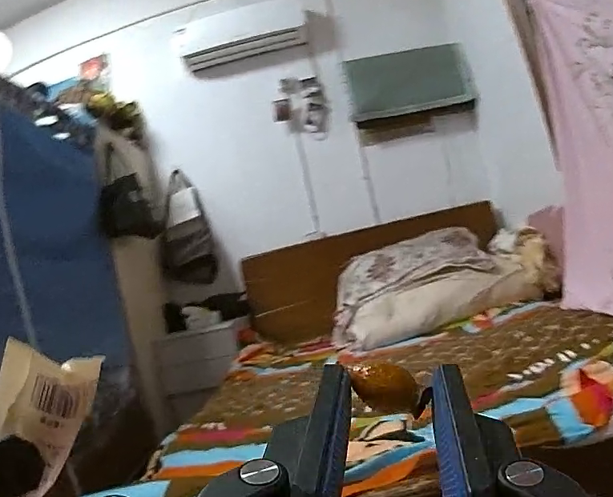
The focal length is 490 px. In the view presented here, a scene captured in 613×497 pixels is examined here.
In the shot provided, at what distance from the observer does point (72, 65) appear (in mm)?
2980

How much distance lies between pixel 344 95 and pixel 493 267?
1351 mm

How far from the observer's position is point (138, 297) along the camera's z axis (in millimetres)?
2291

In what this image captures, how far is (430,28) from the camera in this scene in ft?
9.06

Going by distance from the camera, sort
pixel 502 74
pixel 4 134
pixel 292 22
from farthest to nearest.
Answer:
pixel 292 22 > pixel 502 74 > pixel 4 134

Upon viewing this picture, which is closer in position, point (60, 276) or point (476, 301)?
point (60, 276)

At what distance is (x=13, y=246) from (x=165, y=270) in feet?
4.63

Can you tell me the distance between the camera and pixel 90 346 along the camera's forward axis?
1636 mm

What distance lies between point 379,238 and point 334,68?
105.7 cm

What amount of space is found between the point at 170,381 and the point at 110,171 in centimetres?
102.3

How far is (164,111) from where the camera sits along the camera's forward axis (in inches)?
113.32

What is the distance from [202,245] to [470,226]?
147.7 cm

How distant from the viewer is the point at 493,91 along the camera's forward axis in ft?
7.62

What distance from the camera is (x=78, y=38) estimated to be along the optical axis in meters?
2.99

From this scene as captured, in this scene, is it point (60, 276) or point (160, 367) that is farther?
point (160, 367)

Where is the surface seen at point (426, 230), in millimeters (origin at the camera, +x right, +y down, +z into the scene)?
(639, -95, 2584)

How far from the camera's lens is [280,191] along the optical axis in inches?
109.53

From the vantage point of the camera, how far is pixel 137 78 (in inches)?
114.67

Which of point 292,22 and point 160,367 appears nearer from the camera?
point 160,367

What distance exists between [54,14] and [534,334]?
3696 millimetres

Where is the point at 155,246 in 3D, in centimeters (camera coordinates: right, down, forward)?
(-85.0, -1.0, 267.5)

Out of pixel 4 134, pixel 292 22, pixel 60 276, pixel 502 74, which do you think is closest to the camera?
pixel 4 134

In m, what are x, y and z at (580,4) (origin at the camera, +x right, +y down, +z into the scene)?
(0.877, -0.826, 1.306)
